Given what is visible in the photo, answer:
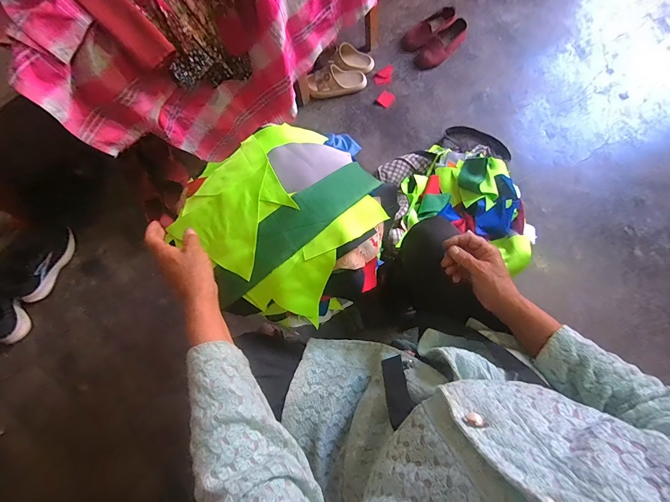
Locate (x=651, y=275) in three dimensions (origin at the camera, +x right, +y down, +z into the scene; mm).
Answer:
(909, 72, 921)

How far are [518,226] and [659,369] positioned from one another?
0.51m

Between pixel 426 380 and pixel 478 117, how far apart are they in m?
1.00

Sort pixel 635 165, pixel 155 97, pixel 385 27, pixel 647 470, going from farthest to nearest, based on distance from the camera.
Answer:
pixel 385 27 → pixel 635 165 → pixel 155 97 → pixel 647 470

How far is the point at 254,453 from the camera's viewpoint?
31.9 cm

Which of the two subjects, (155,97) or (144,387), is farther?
(144,387)

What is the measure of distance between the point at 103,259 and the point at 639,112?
1.80 meters

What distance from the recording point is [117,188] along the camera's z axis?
106.4 cm

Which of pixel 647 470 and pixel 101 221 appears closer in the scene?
pixel 647 470

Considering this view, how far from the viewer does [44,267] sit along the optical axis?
92.4 centimetres

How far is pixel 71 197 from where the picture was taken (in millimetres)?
1018

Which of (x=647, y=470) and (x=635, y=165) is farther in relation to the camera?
(x=635, y=165)

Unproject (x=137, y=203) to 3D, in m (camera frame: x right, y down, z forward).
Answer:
(-0.679, -0.163, 1.102)

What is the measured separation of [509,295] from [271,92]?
0.75 m

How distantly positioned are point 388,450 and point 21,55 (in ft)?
2.67

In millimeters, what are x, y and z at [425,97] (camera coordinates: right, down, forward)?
(327, -552, 1153)

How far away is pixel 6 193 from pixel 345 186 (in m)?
1.06

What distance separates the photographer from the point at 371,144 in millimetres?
1091

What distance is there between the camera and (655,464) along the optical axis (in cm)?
20.8

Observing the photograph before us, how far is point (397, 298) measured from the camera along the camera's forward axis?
863mm

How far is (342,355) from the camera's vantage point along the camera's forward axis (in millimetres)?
549

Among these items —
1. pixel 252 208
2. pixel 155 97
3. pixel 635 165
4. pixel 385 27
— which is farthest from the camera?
pixel 385 27

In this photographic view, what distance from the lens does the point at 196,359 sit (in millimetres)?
355
